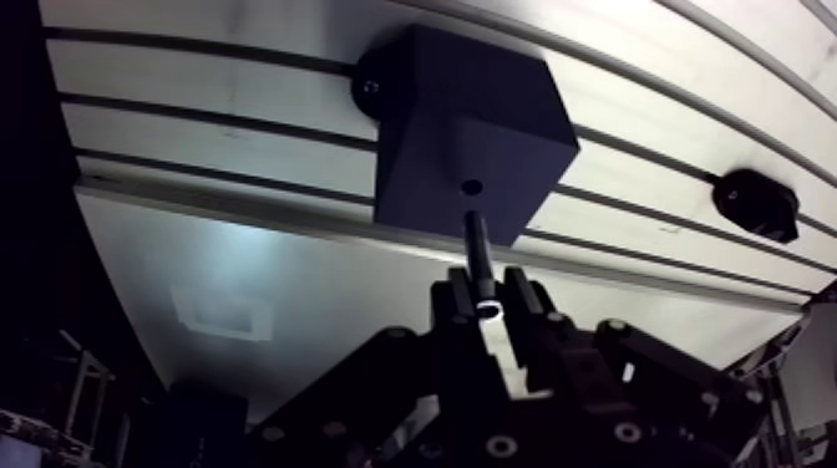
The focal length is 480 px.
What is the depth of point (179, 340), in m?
0.489
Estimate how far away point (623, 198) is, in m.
0.316
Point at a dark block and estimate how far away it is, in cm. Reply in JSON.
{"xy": [477, 143], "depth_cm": 19.2}
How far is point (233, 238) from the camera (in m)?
0.338
